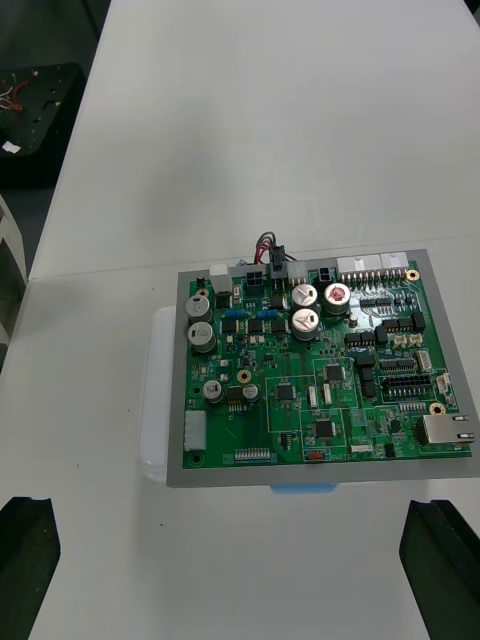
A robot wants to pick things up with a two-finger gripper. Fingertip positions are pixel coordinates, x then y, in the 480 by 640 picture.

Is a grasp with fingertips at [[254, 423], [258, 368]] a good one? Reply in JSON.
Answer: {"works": true}

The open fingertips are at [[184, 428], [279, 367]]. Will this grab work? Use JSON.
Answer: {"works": false, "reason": "blocked"}

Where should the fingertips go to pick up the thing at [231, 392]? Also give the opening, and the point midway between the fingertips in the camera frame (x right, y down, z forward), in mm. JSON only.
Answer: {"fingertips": [[180, 398], [286, 388]], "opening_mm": 70, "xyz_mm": [-1, 48, 260]}

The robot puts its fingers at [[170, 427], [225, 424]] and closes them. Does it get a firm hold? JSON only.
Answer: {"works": true}

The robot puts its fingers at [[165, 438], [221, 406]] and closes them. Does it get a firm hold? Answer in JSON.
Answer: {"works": false, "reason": "blocked"}

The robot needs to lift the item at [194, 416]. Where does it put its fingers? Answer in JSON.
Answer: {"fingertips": [[172, 432], [223, 430]]}

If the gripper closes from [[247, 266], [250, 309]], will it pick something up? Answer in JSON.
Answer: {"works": true}

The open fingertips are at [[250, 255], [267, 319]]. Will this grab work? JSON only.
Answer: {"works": true}

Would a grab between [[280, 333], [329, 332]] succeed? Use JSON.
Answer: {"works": true}

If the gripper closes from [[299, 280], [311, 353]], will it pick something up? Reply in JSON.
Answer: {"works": true}

